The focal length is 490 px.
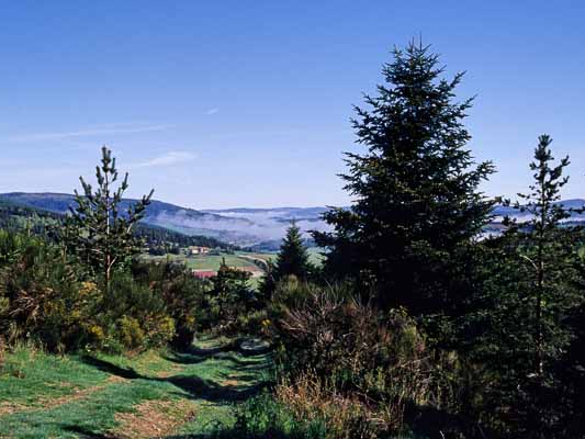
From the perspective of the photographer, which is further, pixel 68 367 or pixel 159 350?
pixel 159 350

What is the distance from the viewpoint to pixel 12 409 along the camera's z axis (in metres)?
8.74

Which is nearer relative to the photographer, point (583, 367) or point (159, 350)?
point (583, 367)

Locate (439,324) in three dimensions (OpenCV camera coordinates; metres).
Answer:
(5.03, 3.59, 16.73)

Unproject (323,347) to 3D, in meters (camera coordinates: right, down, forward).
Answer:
(0.69, 2.86, 10.90)

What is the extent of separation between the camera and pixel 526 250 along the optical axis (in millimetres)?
16917

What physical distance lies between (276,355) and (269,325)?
865 cm

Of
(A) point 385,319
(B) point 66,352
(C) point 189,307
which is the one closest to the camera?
(A) point 385,319

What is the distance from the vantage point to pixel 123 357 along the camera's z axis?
17288 mm

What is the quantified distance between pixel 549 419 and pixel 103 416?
8.48 m

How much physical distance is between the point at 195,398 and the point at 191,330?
13791 millimetres

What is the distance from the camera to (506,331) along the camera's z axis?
16.8 metres

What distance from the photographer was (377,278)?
1955cm

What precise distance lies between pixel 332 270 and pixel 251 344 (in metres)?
8.11

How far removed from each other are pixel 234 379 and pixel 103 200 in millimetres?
9895

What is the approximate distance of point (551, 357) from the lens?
466 inches

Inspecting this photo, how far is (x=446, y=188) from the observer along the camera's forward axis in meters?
18.9

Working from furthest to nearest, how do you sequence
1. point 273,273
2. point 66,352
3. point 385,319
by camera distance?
point 273,273, point 66,352, point 385,319

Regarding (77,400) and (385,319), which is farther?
(385,319)

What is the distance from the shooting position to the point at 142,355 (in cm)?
1895

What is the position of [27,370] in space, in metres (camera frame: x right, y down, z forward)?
(-6.33, 3.61, 11.56)

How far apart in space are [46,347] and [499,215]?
16.2 m

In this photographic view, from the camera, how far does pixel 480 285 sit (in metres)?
18.1
